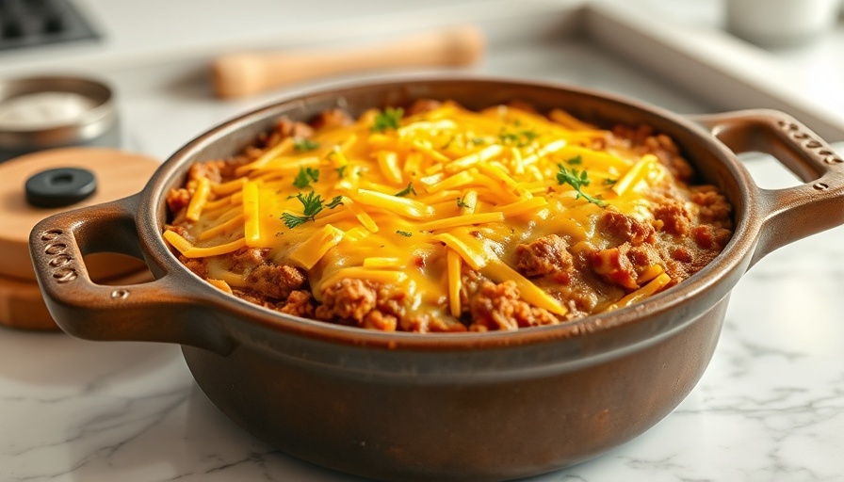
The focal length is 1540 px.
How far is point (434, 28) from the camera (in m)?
1.119
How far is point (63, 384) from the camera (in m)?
0.647
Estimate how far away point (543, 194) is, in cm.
62.0
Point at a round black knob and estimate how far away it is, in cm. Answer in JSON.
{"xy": [60, 186], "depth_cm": 70.4}
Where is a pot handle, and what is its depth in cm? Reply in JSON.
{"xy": [114, 302], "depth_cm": 54.7}
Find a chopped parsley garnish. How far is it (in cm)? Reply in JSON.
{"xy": [309, 208], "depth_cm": 61.5}
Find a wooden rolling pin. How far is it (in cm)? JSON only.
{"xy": [344, 61], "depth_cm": 105.6}
